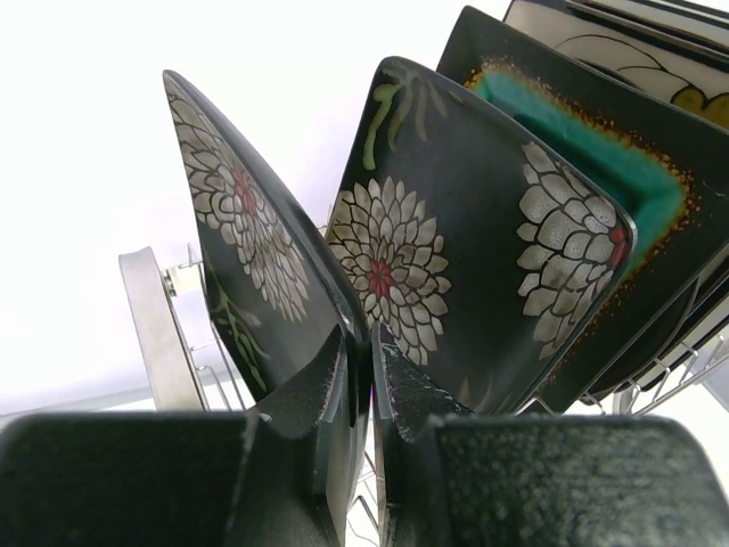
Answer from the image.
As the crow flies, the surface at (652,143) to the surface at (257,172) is 7.3 in.
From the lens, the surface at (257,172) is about 6.0 in away.
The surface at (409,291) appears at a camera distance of 12.1 in.
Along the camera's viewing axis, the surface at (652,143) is 8.3 in out.
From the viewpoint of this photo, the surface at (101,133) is 15.9 in away.
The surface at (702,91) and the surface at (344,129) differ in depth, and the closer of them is the surface at (702,91).
